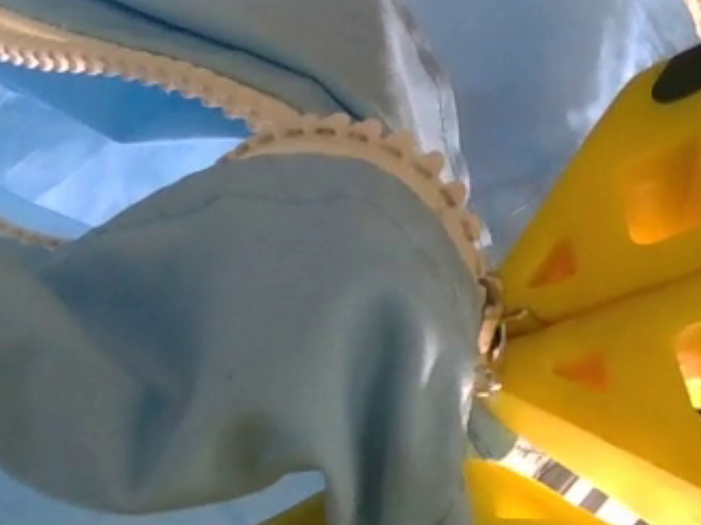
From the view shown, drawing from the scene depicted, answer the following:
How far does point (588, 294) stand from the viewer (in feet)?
0.29

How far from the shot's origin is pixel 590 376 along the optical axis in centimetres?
8.6

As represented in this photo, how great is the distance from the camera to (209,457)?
7.2 cm

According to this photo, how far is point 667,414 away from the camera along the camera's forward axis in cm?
7.9

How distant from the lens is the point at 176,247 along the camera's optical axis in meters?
0.08

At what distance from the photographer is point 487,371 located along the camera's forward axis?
0.09 m

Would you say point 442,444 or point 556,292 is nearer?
point 442,444

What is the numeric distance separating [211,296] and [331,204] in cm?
1.4

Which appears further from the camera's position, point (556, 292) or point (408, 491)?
point (556, 292)

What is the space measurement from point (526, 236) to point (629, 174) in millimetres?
13

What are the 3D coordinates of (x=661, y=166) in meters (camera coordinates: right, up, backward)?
(0.034, 0.011, -0.089)

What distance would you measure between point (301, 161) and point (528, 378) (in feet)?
0.11

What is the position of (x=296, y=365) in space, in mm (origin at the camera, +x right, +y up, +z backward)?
(-4, -8, -68)

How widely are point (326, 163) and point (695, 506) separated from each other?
1.91 inches

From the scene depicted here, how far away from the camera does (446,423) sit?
69 mm

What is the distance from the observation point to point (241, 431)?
0.232 ft

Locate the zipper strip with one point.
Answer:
(136, 71)
